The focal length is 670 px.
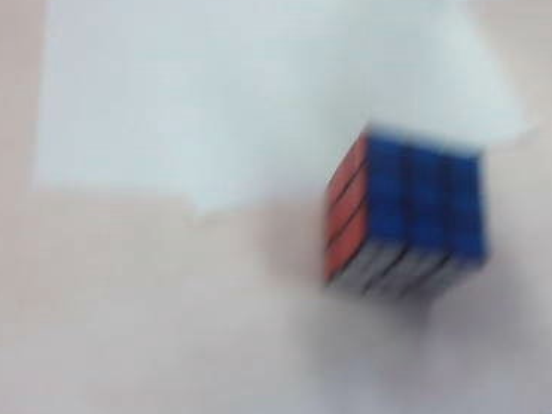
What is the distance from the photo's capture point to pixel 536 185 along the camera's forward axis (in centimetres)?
37.3

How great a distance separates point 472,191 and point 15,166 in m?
0.197

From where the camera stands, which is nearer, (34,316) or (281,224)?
(34,316)

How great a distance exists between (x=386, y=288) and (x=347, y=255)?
3.7cm

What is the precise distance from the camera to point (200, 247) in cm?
31.2

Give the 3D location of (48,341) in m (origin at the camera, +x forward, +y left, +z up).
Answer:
(0.281, 0.090, -0.054)

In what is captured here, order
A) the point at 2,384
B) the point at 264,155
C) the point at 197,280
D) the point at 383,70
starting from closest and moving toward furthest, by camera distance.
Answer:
the point at 2,384 → the point at 197,280 → the point at 264,155 → the point at 383,70

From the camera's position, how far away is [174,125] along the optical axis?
1.103ft

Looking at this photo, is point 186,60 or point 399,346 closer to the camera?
point 399,346

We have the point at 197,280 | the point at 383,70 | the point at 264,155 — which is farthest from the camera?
the point at 383,70

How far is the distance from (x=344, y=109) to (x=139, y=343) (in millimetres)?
162

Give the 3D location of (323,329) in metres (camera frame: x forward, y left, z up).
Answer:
(0.308, -0.022, -0.057)

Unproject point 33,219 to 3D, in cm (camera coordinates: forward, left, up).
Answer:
(30.1, 10.1, -0.6)

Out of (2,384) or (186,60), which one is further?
(186,60)

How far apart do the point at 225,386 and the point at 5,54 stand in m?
0.180

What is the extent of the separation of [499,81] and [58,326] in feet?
0.912

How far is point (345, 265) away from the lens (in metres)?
0.292

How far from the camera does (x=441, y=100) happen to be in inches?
15.05

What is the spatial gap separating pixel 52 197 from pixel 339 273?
12.8 cm

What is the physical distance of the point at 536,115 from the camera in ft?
1.298

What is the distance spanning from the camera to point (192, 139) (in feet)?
1.100

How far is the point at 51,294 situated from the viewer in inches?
11.39

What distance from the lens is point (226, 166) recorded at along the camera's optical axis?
333 millimetres
